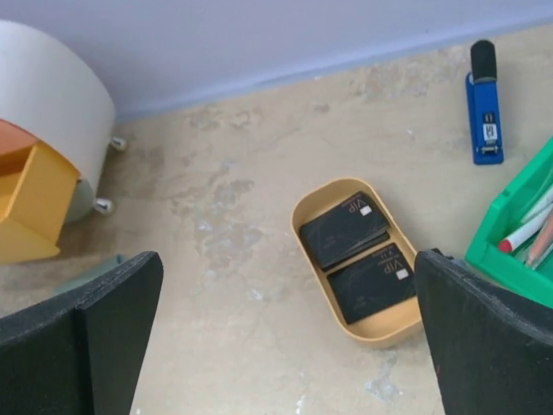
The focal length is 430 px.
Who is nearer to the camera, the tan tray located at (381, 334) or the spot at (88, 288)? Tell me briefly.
The spot at (88, 288) sits closer.
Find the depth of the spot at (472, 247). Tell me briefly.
Looks like 0.407 m.
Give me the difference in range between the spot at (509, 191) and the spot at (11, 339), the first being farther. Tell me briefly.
Depth difference is 0.311 m.
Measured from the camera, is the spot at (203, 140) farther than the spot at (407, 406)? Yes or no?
yes
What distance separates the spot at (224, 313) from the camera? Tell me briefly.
Depth: 0.507 m.
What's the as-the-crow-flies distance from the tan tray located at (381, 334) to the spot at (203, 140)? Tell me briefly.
My estimate is 0.402 m.
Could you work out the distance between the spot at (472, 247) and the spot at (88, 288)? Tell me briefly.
Roughly 0.381 m.
